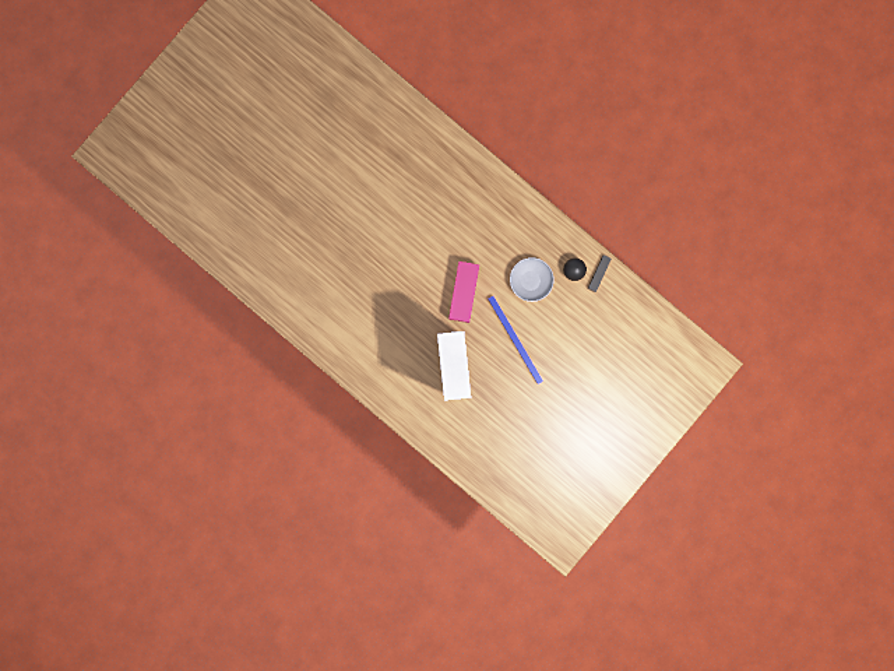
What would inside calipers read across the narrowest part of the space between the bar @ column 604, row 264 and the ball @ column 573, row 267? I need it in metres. 0.018
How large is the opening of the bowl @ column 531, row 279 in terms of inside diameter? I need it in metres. 0.077
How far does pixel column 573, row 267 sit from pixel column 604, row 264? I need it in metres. 0.070
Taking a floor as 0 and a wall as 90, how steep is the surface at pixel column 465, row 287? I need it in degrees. 0
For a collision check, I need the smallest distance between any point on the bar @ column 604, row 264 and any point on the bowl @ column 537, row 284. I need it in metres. 0.068
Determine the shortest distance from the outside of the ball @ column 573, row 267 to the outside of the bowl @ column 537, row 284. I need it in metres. 0.020
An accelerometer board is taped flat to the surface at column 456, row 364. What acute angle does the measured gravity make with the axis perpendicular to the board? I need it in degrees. 0
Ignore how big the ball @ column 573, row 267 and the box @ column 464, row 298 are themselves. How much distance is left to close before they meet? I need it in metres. 0.155
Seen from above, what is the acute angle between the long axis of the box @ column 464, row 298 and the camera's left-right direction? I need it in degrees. 80
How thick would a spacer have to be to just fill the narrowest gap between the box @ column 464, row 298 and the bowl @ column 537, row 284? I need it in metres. 0.059
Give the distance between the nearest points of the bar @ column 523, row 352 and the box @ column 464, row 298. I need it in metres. 0.027
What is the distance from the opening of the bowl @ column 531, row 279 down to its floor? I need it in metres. 0.021
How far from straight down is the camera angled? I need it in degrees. 2
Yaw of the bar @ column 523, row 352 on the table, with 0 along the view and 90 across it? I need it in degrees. 30
